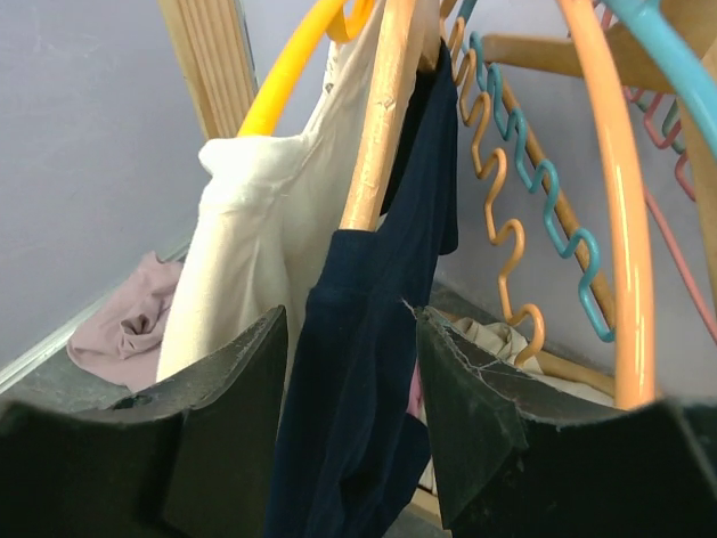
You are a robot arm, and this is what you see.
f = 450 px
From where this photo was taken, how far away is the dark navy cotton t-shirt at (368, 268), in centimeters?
17.3 cm, roughly.
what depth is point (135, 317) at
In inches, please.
I'd say 23.3 in.
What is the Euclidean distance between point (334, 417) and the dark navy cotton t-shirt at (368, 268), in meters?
Straight line: 0.058 m.
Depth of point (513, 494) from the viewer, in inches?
Maybe 2.4 in.
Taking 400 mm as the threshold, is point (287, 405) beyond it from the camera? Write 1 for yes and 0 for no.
0
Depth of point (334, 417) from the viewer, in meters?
0.168 m or so.
